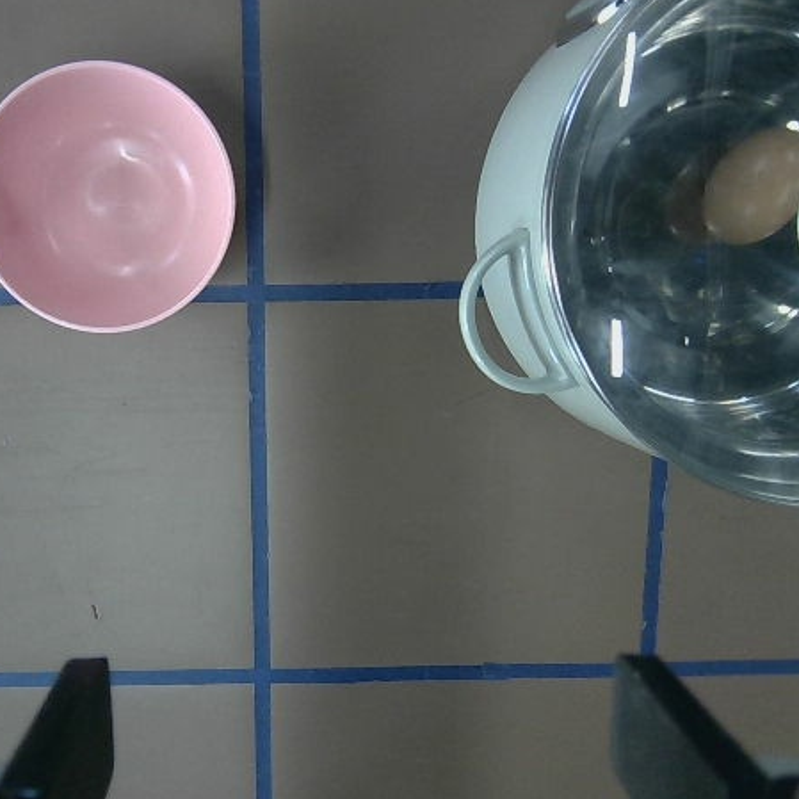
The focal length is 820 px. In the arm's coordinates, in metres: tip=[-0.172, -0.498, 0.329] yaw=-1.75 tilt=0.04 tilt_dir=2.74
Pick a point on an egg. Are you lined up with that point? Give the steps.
Egg: pixel (753, 191)
Spot straight below the gripper: (319, 396)
Offset right in the picture ≈ 0.208 m
Offset up in the picture ≈ 0.111 m
Picture right, in the arm's axes = (cos(yaw), sin(yaw)) = (cos(-1.75), sin(-1.75)) = (-0.178, -0.984)
Picture up, in the arm's axes = (-sin(yaw), cos(yaw)) = (0.984, -0.178)
Move = offset right · picture right + offset up · picture up = 0.208 · (-0.178, -0.984) + 0.111 · (0.984, -0.178) = (0.072, -0.224) m
Goal = tip + move = (-0.172, -0.498) + (0.072, -0.224) = (-0.100, -0.722) m
Length of the move = √(0.072² + (-0.224)²) = 0.235 m
Lined up (within 0.02 m)? 0.235 ≥ 0.02, so no
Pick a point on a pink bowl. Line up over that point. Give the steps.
Pink bowl: pixel (100, 173)
Spot straight below the gripper: (319, 396)
Offset right in the picture ≈ -0.121 m
Offset up in the picture ≈ 0.129 m
Picture right, in the arm's axes = (cos(yaw), sin(yaw)) = (cos(-1.75), sin(-1.75)) = (-0.178, -0.984)
Picture up, in the arm's axes = (-sin(yaw), cos(yaw)) = (0.984, -0.178)
Move = offset right · picture right + offset up · picture up = -0.121 · (-0.178, -0.984) + 0.129 · (0.984, -0.178) = (0.148, 0.096) m
Goal = tip + move = (-0.172, -0.498) + (0.148, 0.096) = (-0.024, -0.402) m
Length of the move = √(0.148² + 0.096²) = 0.176 m
Already lined up (within 0.02 m)? 0.176 ≥ 0.02, so no
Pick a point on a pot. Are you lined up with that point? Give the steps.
Pot: pixel (666, 269)
Spot straight below the gripper: (319, 396)
Offset right in the picture ≈ 0.180 m
Offset up in the picture ≈ 0.073 m
Picture right, in the arm's axes = (cos(yaw), sin(yaw)) = (cos(-1.75), sin(-1.75)) = (-0.178, -0.984)
Picture up, in the arm's axes = (-sin(yaw), cos(yaw)) = (0.984, -0.178)
Move = offset right · picture right + offset up · picture up = 0.180 · (-0.178, -0.984) + 0.073 · (0.984, -0.178) = (0.040, -0.190) m
Goal = tip + move = (-0.172, -0.498) + (0.040, -0.190) = (-0.132, -0.688) m
Length of the move = √(0.040² + (-0.190)²) = 0.194 m
Lined up (within 0.02 m)? 0.194 ≥ 0.02, so no
